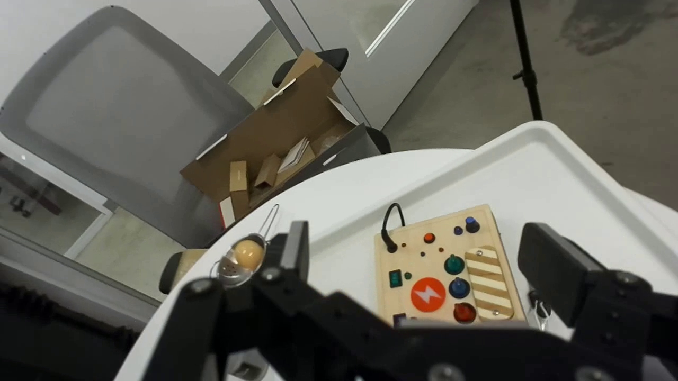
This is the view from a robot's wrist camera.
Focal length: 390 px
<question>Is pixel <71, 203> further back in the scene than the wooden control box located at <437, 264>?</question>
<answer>Yes.</answer>
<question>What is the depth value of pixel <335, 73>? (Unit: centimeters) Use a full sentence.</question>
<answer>From where the picture was taken, pixel <335, 73> is about 98.9 centimeters away.</answer>
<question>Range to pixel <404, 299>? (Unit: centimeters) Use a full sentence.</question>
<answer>Pixel <404, 299> is at a depth of 45.7 centimeters.</answer>
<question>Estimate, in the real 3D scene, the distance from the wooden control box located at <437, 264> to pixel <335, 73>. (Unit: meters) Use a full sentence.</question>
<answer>The distance of the wooden control box located at <437, 264> from pixel <335, 73> is about 0.665 meters.</answer>
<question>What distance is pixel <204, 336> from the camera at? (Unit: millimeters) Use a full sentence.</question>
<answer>The camera is separated from pixel <204, 336> by 89 millimeters.</answer>
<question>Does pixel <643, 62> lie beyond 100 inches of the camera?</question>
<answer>No.</answer>
